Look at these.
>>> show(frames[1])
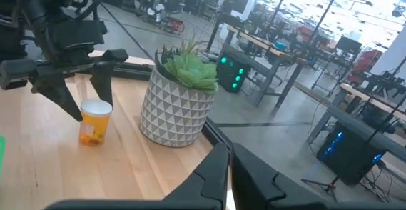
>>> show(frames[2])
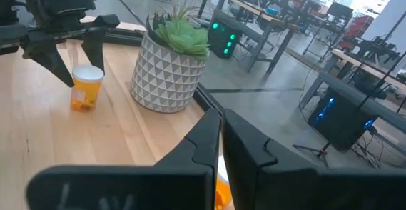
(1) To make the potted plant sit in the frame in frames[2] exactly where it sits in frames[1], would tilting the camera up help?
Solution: yes
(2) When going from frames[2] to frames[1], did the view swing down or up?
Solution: up
